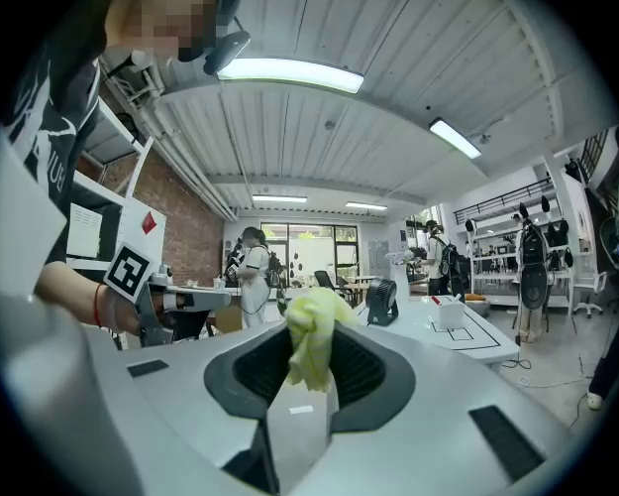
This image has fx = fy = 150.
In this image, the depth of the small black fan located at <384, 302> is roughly 0.52 m.
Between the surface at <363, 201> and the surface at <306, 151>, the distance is 2.49 m.
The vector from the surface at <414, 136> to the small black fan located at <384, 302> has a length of 2.54 m.
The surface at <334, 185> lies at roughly 3.10 m from the camera.
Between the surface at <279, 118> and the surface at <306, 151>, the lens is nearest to the surface at <279, 118>.
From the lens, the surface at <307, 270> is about 4.77 m away.
